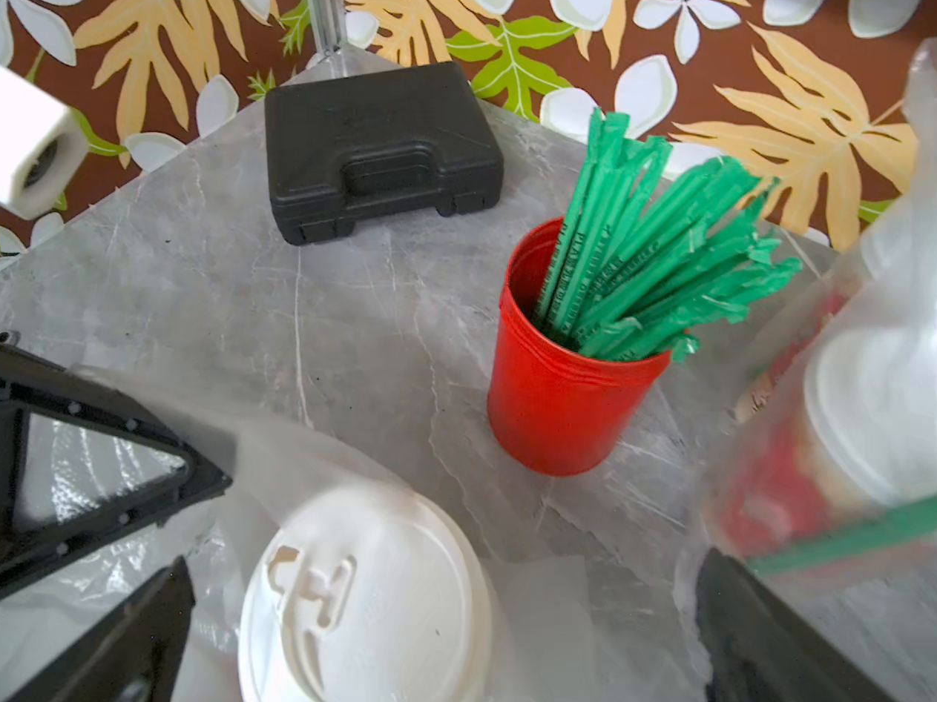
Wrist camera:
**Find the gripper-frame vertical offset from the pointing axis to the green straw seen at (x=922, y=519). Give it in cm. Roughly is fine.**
The gripper's vertical error to the green straw seen at (x=922, y=519), expressed in its own frame, is 6 cm down.

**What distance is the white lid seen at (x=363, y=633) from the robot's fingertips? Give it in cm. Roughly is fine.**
The white lid seen at (x=363, y=633) is 8 cm away.

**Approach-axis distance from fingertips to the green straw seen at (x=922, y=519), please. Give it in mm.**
The green straw seen at (x=922, y=519): 76 mm.

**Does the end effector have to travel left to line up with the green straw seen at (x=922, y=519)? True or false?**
false

